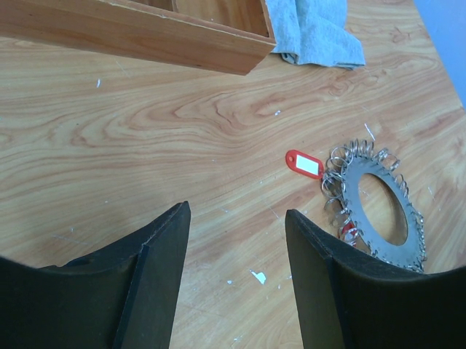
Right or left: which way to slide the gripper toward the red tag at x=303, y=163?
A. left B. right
B.
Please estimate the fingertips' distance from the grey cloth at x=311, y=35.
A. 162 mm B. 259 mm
B.
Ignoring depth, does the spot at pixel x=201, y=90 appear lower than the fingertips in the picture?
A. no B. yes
A.
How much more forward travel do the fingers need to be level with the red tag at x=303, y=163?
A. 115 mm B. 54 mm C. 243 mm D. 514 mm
A.
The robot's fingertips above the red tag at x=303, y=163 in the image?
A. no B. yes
A.
